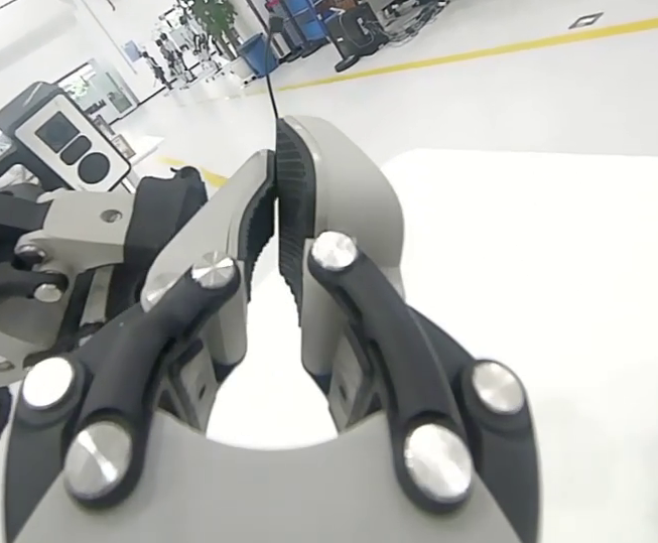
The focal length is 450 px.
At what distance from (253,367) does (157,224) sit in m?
0.418

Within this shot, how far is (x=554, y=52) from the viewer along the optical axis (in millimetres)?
2178

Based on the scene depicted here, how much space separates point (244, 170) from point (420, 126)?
96.38 inches

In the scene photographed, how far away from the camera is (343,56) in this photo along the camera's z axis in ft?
13.534

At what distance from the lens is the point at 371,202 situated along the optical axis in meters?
0.100

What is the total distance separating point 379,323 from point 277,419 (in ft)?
1.390

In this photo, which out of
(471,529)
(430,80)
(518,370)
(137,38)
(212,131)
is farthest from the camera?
(137,38)

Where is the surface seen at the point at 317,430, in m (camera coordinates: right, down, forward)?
(-0.014, 0.130, 0.451)

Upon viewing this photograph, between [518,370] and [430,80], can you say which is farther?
[430,80]

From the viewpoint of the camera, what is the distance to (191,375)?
87mm

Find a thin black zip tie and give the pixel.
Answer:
[270,97]

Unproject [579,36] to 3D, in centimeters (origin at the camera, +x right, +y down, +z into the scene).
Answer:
(124.9, -116.9, 215.1)

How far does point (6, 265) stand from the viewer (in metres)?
0.142

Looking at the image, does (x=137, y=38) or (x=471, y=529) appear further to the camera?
(x=137, y=38)

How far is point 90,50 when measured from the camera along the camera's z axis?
6297mm

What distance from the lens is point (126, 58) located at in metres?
6.364

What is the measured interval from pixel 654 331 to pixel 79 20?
8.220m

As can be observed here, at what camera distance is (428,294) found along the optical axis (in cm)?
49.2
